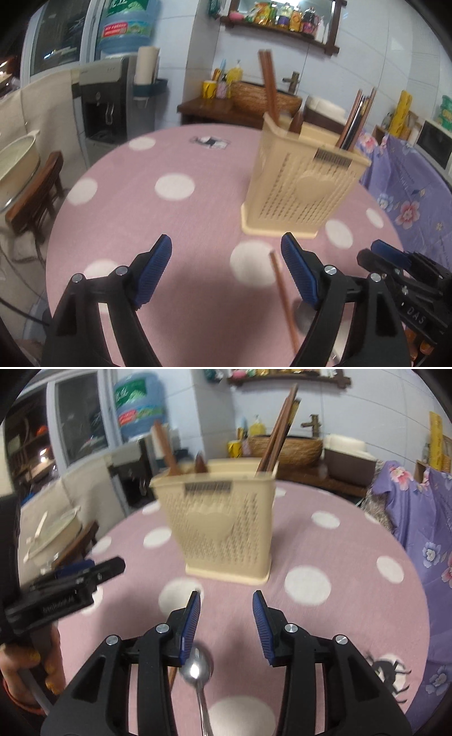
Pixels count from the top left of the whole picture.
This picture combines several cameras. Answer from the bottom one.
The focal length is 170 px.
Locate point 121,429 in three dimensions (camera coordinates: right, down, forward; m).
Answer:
(-0.564, -0.656, 0.629)

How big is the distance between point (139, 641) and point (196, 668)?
4.32 inches

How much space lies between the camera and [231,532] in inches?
7.65

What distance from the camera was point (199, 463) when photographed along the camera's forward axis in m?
0.203

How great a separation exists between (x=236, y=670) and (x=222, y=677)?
0.016m

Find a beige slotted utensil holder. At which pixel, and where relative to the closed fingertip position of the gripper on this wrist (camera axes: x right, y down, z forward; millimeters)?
[223, 527], offset (-4, -63, 62)

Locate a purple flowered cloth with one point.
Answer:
(418, 527)

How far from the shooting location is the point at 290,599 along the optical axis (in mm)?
215

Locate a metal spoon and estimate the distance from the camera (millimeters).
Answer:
(198, 668), 148 millimeters

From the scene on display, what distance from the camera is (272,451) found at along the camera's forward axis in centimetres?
17.2

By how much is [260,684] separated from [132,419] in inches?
41.24

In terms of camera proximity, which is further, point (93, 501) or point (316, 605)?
point (93, 501)

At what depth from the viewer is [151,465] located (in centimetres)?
72.7

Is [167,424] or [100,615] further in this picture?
[167,424]

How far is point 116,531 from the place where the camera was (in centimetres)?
43.1

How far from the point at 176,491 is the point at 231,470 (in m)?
0.080

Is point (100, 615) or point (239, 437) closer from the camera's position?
point (100, 615)

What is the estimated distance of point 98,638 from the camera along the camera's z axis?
187 mm

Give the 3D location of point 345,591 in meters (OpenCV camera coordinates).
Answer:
(0.173, 0.059, 0.205)

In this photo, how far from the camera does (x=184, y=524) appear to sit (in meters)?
0.207
